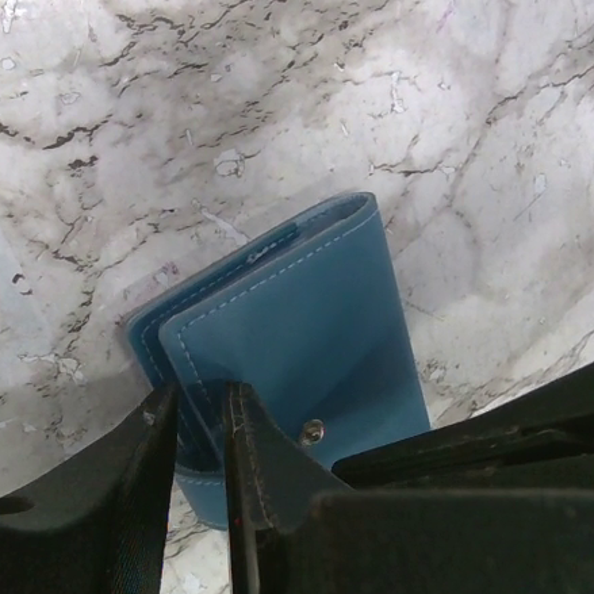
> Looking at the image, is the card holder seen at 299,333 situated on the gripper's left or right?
Right.
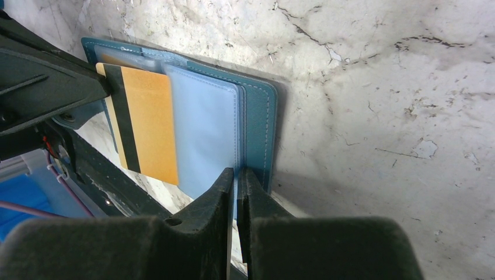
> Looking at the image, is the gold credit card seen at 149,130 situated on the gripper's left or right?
Left.
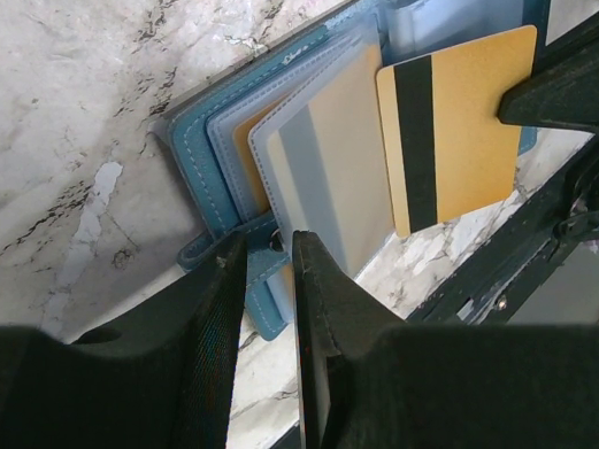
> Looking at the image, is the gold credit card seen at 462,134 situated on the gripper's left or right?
Right.
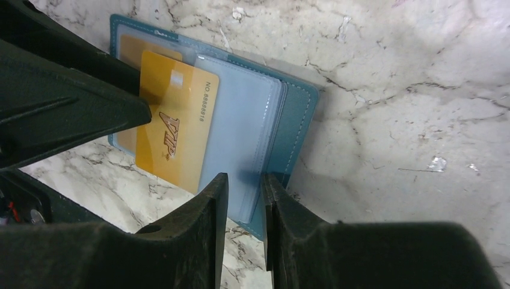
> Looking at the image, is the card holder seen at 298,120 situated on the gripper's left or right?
Right.
